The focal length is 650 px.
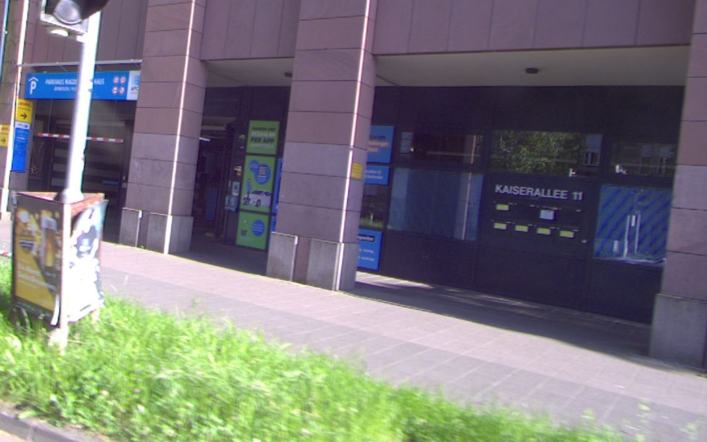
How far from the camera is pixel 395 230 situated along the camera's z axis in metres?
13.4

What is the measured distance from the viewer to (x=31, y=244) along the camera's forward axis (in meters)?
4.50

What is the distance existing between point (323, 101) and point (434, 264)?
4.03 metres

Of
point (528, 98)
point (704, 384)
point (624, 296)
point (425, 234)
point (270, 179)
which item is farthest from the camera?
point (270, 179)

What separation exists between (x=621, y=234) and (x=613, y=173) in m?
0.98

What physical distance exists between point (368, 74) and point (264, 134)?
481 cm

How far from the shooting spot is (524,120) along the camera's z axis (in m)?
12.3

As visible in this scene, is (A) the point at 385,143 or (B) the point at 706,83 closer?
(B) the point at 706,83

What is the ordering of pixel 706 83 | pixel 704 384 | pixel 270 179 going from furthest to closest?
pixel 270 179, pixel 706 83, pixel 704 384

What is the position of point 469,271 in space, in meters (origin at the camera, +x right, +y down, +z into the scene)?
(2.10, 0.91, 12.65)

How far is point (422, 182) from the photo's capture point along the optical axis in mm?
13179

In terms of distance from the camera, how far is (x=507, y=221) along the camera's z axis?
12.4m

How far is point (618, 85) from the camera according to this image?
455 inches

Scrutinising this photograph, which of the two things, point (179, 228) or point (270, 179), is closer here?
point (179, 228)

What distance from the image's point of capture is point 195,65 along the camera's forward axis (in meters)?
12.4

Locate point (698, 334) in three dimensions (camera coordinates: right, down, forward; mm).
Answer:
(3899, 1252, 8287)

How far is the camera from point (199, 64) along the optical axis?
12.5m

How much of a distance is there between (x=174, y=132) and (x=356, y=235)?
418 centimetres

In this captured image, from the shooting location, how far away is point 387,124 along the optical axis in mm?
13507

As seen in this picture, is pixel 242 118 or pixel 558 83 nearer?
pixel 558 83

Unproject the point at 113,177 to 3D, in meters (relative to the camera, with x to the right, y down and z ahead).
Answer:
(-8.99, -1.57, 23.32)

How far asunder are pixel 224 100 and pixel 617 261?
29.8 feet

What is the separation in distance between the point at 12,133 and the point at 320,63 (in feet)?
28.7
